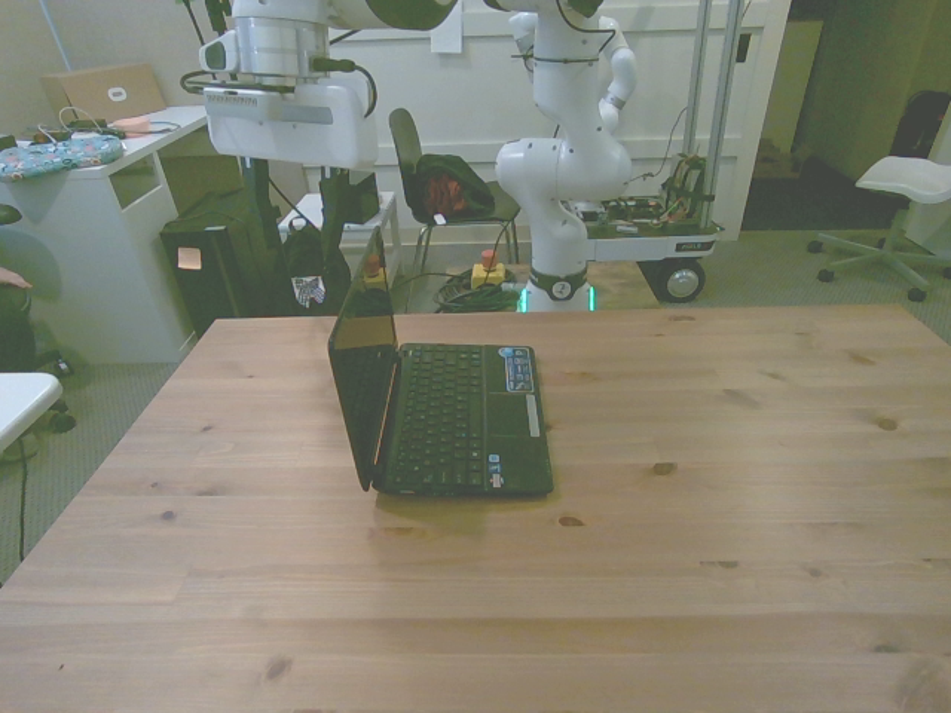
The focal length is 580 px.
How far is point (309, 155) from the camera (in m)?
0.57
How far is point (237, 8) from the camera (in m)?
0.52
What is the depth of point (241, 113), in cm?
58.8
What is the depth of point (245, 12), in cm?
51.9
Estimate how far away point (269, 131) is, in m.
0.58
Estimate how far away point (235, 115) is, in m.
0.59
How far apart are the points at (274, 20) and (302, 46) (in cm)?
3.0
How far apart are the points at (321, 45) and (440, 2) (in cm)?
11.9
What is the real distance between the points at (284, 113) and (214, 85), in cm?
8.5
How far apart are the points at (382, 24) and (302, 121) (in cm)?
12.8
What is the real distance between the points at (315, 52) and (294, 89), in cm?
3.9
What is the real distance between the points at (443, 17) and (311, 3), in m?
0.12
